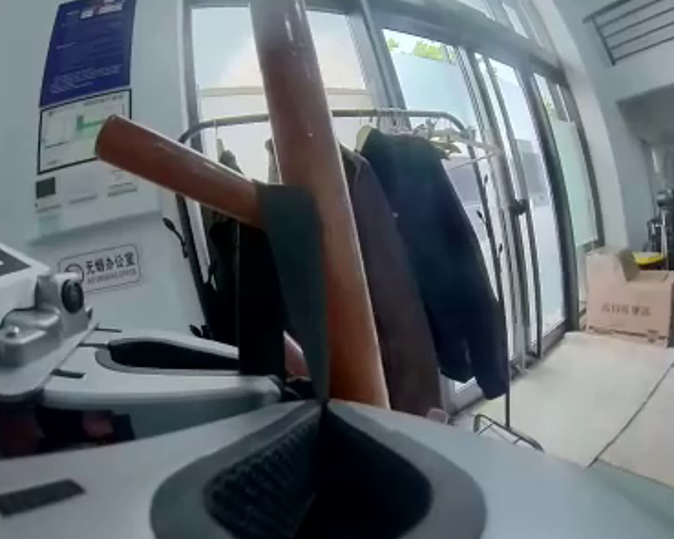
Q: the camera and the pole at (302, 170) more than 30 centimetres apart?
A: No
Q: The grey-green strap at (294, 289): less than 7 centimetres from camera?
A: No
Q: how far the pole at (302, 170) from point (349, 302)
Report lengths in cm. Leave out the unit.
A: 7.0
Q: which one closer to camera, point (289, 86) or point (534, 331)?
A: point (289, 86)
